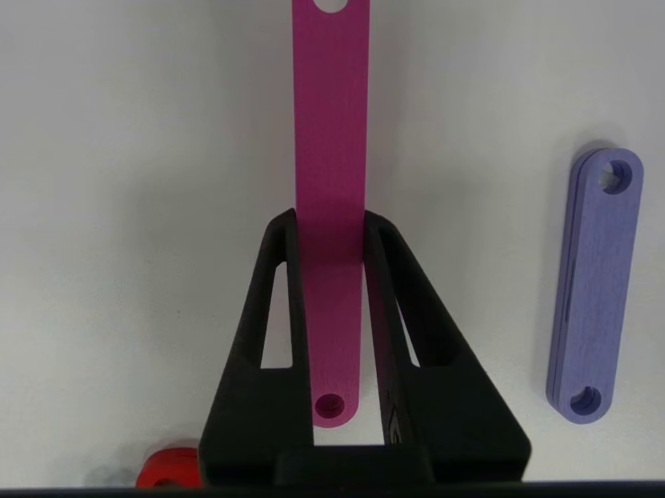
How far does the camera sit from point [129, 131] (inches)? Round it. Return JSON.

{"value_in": 5}

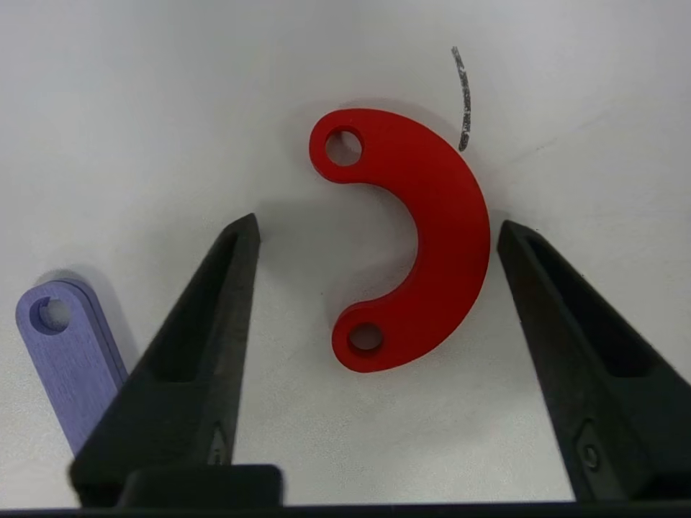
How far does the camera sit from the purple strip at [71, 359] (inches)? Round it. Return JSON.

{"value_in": 5}

